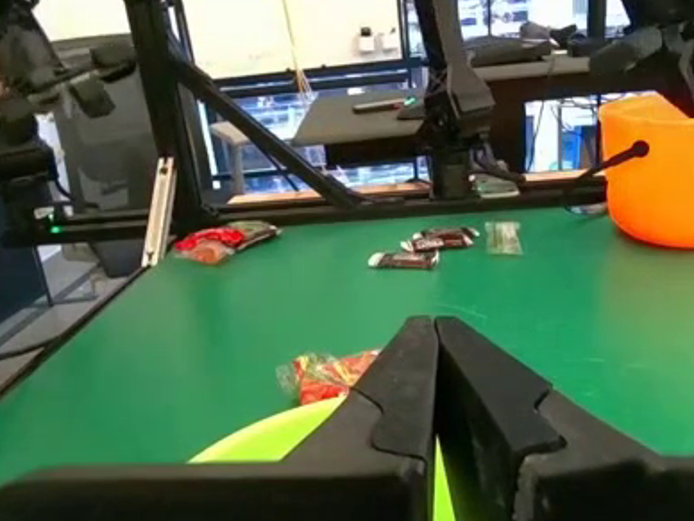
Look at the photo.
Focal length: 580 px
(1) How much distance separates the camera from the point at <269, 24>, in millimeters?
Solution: Approximately 3149 millimeters.
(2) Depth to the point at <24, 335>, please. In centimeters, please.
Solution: Maybe 246.3 centimeters.
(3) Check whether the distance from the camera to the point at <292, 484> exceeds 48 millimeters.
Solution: No
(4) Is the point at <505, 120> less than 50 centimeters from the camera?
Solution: No
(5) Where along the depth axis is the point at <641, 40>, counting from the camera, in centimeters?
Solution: 45.5 centimeters.
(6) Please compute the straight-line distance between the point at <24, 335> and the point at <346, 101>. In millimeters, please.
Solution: 1815 millimeters or so.
